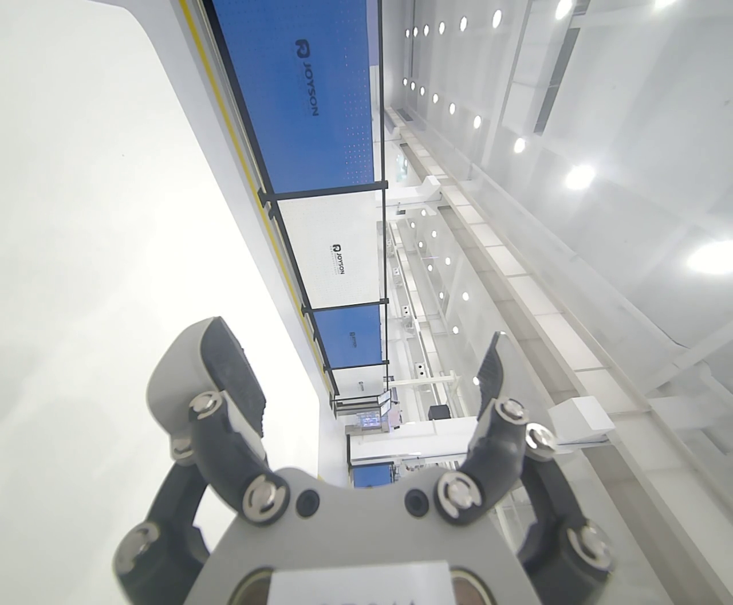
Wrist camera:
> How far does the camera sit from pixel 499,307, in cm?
I'd say 438.5 cm.
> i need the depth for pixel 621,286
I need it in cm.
I'd estimate 286.1 cm.
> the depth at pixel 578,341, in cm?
321.4 cm.
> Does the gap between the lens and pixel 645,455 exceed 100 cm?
Yes
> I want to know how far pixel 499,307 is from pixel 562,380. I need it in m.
I get 1.447 m.
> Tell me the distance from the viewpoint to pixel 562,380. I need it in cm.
The camera is 337.5 cm from pixel 562,380.
